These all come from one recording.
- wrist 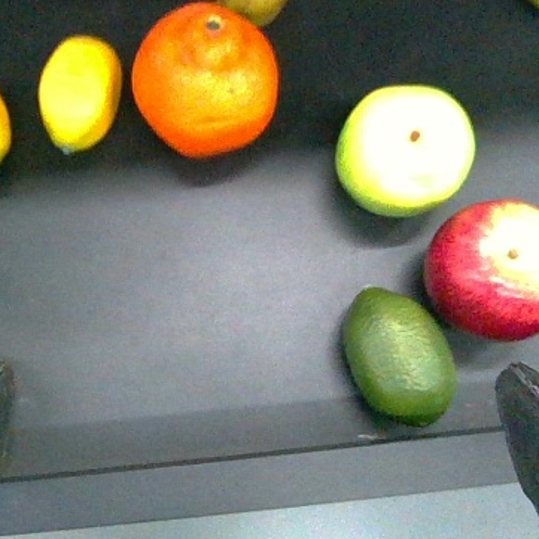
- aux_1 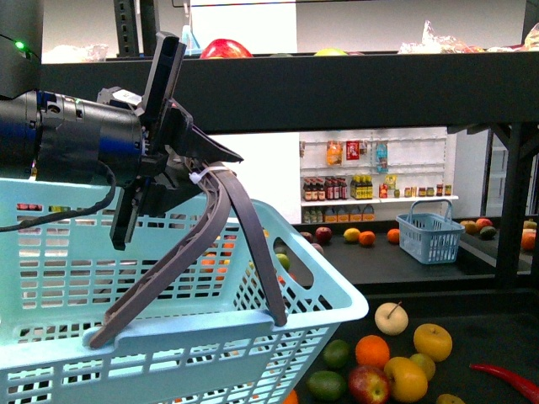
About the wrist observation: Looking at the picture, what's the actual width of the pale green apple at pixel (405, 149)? 8.6 cm.
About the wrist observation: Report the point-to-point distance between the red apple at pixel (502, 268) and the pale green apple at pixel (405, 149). 9.0 cm.
